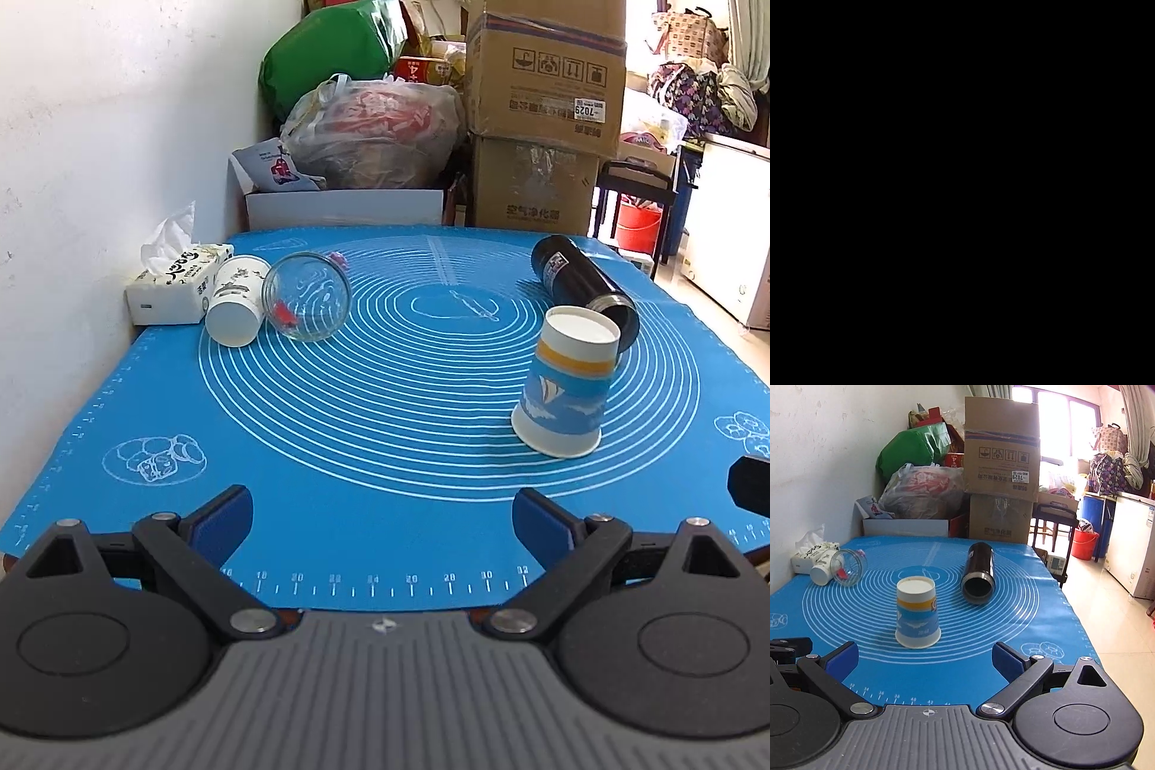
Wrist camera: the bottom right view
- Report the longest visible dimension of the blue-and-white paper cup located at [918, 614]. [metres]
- 0.103 m
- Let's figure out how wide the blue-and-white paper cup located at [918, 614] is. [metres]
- 0.056 m
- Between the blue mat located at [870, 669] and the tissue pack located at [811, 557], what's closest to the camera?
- the blue mat
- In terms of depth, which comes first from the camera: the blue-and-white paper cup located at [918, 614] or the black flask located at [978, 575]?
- the blue-and-white paper cup
